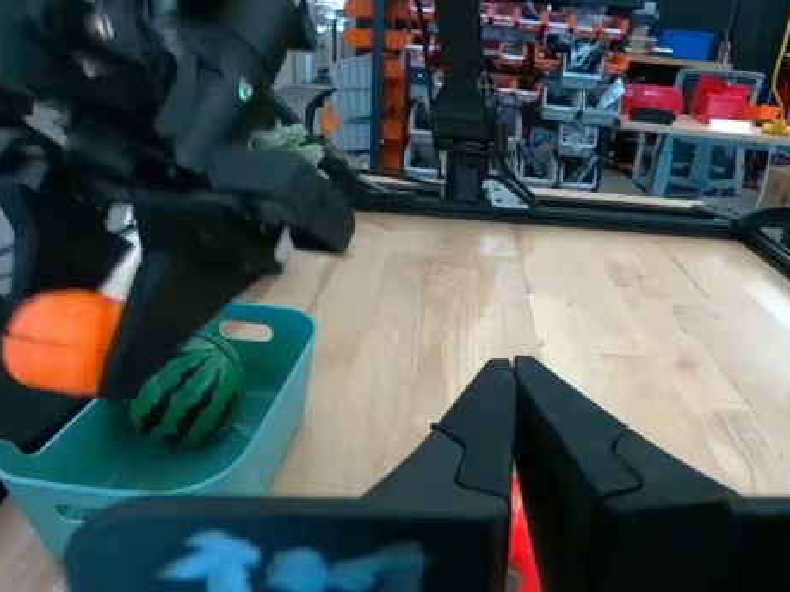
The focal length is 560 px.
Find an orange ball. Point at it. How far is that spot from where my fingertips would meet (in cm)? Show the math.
Where the fingertips would meet: pixel (509, 379), depth: about 10.9 cm
Orange ball: pixel (57, 339), depth: about 20.2 cm
Ahead = object depth - fingertip depth = 20.2 - 10.9 = 9.3 cm
Right of the fingertips: about -15.5 cm
Down from the fingertips: about 0.2 cm
Distance = sqrt(ahead^2 + right^2 + down^2) = sqrt(9.3^2 + (-15.5)^2 + 0.2^2) = 18.1 cm
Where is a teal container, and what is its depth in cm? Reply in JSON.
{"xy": [98, 465], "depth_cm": 27.6}
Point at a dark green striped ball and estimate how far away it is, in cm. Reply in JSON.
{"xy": [183, 408], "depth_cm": 27.8}
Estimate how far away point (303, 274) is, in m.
0.518
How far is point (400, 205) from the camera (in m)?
0.697
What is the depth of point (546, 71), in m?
1.998
